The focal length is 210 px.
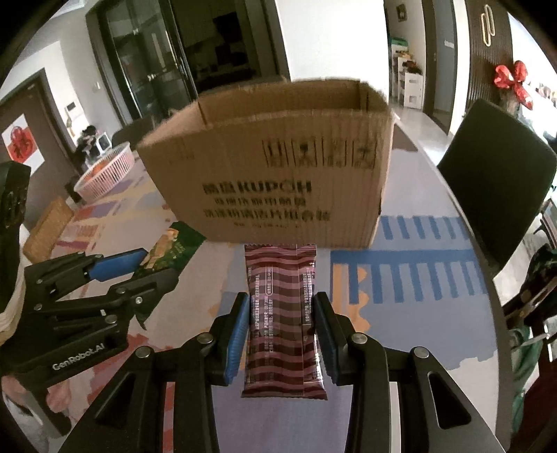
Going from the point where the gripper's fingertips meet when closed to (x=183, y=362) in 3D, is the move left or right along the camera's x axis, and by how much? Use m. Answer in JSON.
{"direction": "left", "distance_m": 0.036}

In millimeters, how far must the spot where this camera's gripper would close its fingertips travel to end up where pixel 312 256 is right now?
32

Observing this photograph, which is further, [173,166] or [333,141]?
[173,166]

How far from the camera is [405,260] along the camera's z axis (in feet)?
0.687

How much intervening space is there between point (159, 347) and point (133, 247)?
19.4 centimetres

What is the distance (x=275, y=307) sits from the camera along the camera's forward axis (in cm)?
11.8

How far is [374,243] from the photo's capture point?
231 mm

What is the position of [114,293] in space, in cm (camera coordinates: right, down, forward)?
(-9.2, 2.9, 8.9)

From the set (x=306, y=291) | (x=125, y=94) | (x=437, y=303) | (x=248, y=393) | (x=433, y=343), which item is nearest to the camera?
(x=248, y=393)

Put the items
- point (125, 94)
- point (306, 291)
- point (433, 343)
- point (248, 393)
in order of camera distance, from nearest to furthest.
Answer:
point (248, 393), point (306, 291), point (433, 343), point (125, 94)

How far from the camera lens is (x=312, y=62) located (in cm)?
92.6

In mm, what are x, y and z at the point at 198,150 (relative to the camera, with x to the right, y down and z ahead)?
(-69, -75, 159)

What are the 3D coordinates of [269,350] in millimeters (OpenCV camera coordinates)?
(-7, 58, 103)

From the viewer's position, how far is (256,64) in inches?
45.87

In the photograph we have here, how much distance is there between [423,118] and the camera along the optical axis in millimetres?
2186

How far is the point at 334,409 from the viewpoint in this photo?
134mm

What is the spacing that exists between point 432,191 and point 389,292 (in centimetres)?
19.3

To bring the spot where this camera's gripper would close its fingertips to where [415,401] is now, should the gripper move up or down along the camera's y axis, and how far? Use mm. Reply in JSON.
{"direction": "down", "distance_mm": 17}

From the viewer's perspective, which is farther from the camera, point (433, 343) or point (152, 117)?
point (152, 117)

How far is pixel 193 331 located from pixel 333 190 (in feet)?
0.644

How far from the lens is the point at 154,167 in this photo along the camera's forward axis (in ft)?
0.595

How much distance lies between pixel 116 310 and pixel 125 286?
0.018 meters

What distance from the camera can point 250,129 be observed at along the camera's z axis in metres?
0.138

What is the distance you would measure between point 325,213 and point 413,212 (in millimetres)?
149

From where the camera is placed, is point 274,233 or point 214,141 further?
point 274,233

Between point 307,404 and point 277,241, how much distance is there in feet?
0.569

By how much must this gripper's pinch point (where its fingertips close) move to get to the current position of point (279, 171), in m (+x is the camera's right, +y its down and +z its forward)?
(-0.003, -0.091, 0.035)
